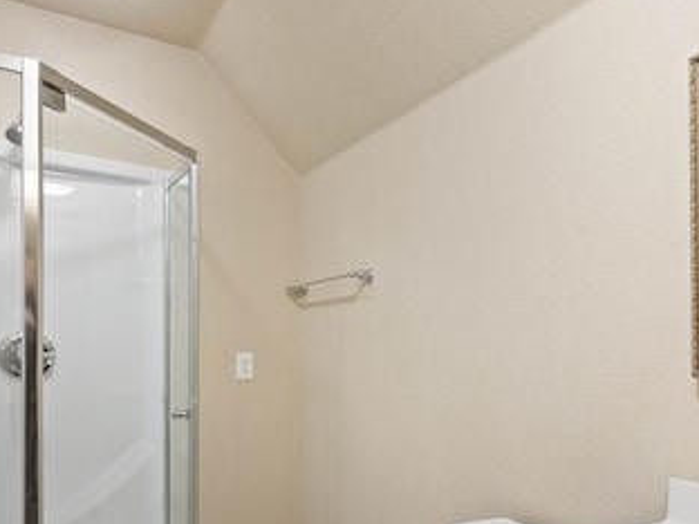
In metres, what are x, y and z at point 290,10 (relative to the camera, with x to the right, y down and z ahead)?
(-0.18, -0.84, 2.21)

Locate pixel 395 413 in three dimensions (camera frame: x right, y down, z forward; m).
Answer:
(0.17, 0.55, 2.10)

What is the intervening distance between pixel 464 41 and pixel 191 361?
4.84 feet

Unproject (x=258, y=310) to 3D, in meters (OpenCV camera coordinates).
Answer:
(-0.40, 0.24, 2.83)

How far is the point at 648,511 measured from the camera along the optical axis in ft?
3.80

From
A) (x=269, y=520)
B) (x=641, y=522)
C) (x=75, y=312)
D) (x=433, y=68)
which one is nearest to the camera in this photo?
(x=641, y=522)

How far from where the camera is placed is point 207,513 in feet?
8.47

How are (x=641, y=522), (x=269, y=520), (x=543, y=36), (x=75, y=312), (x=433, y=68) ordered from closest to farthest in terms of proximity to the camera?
1. (x=641, y=522)
2. (x=543, y=36)
3. (x=433, y=68)
4. (x=75, y=312)
5. (x=269, y=520)

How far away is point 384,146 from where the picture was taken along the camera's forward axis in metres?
2.28

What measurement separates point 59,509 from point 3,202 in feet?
3.42

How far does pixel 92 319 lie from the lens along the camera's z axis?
2306 millimetres

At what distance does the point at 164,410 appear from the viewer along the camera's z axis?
237 cm

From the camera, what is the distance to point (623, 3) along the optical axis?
135cm

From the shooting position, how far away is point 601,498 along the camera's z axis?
126 centimetres

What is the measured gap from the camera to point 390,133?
2.23 m

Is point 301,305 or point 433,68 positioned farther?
point 301,305

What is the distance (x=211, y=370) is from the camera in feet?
8.80

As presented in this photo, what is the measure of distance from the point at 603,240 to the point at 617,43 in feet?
1.44

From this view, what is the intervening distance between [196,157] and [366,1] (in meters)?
0.86

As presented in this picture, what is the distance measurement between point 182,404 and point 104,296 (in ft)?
1.59

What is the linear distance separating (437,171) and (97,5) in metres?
1.51

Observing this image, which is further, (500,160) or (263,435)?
(263,435)
